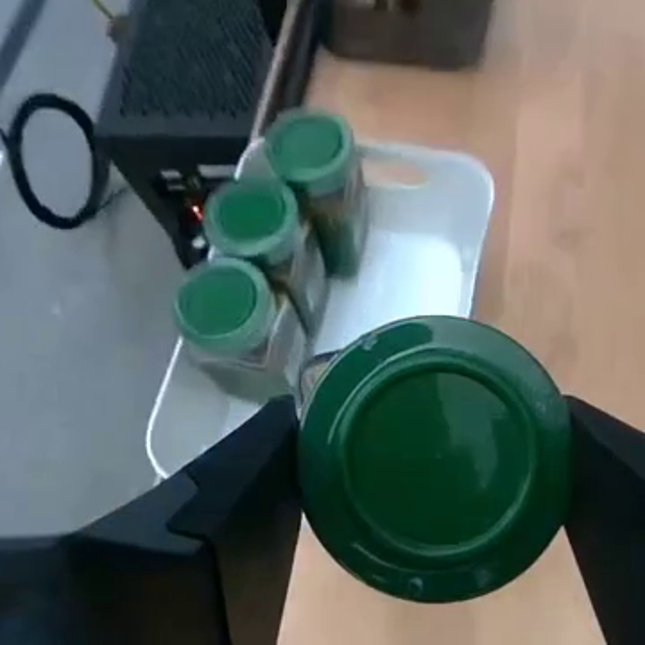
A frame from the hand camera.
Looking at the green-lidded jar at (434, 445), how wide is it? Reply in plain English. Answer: Around 4.1 cm across.
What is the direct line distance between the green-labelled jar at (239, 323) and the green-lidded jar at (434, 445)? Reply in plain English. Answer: About 17.7 cm, straight-line.
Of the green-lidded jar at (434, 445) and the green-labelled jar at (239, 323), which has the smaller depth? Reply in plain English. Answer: The green-lidded jar is the nearer one.
